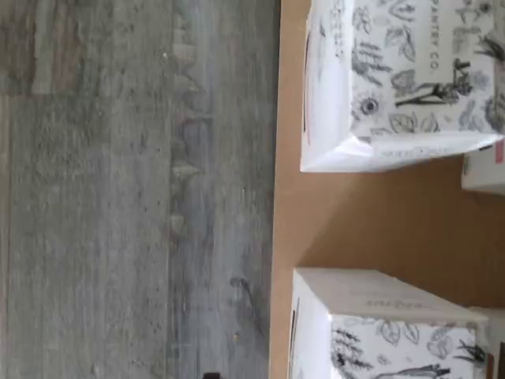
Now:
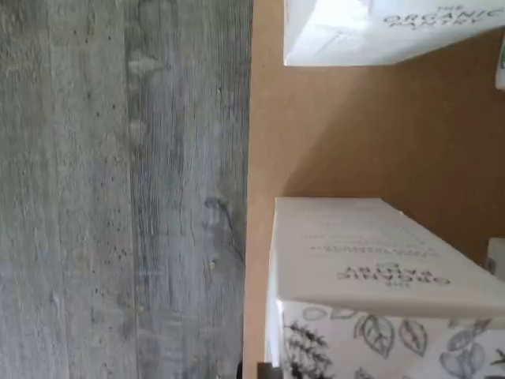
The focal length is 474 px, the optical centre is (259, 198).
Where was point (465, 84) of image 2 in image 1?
[438, 186]
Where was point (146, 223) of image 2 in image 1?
[179, 300]
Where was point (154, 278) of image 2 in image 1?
[183, 350]
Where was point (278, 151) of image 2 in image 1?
[296, 237]
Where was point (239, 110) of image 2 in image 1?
[259, 205]
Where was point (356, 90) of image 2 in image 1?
[355, 190]
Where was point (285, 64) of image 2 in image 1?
[301, 170]
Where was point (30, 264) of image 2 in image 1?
[76, 338]
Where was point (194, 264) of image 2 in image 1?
[219, 337]
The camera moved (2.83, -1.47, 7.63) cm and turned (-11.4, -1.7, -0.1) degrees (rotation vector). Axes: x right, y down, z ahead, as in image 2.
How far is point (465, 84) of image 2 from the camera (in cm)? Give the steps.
In image 1: (438, 186)
Lens distortion: small
Corrected for the turn = (438, 186) rotated by (11.4, 1.7, 0.1) degrees = (459, 89)
Shift in x = 459 - 465 = -6 px, too small to triangulate
Estimated depth ≈ 28.3 cm
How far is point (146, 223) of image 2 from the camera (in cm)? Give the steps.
In image 1: (179, 300)
Lens distortion: small
Corrected for the turn = (179, 300) rotated by (11.4, 1.7, 0.1) degrees = (195, 204)
Shift in x = 195 - 146 = 49 px
Pixels from centre = 195 - 259 = -64 px
Depth = (focal length × move right - pixels from centre × move ahead) / shift = (474 × 2.83 - (-64) × 7.63) / 49 = (1341.42 - (-488.32)) / 49 = 1829.74 / 49 = 37.3 cm
